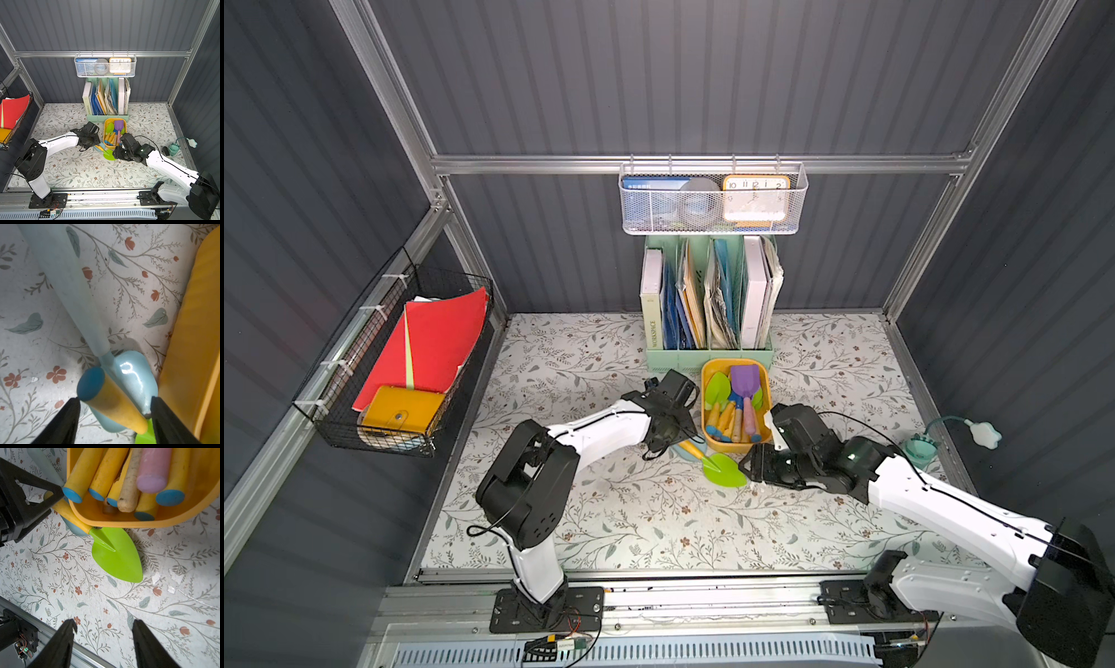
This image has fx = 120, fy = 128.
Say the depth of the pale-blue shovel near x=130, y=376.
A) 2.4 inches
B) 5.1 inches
B)

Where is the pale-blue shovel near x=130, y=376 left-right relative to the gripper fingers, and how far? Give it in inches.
Right by 0.7 inches.

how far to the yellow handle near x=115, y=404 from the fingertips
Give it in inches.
0.1 inches.

